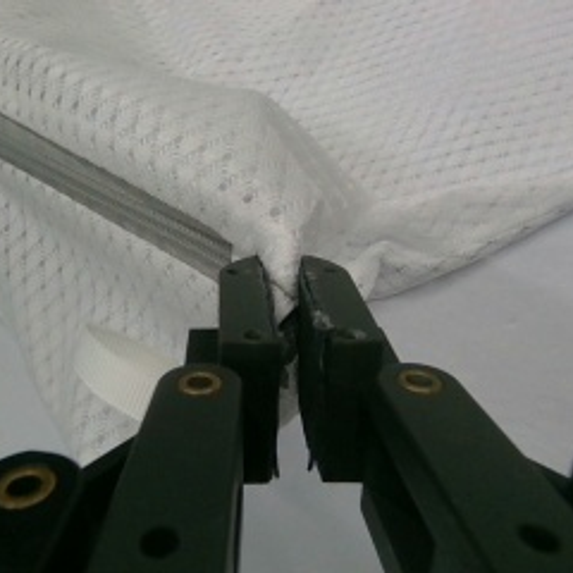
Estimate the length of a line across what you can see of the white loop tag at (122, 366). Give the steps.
True size: about 1.9 cm
Edges: (108, 401), (133, 342)
Apparent size = sqrt((133 - 108)^2 + (401 - 342)^2) = 64 px
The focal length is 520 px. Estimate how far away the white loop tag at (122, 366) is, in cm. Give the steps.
Depth = focal length * true size / apparent size = 520 * 1.9 / 64 = 15.4 cm
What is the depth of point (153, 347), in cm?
16.1
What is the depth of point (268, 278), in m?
0.112
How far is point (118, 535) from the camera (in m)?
0.047
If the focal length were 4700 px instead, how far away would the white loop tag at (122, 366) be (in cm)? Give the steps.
Depth = focal length * true size / apparent size = 4700 * 1.9 / 64 = 139.5 cm
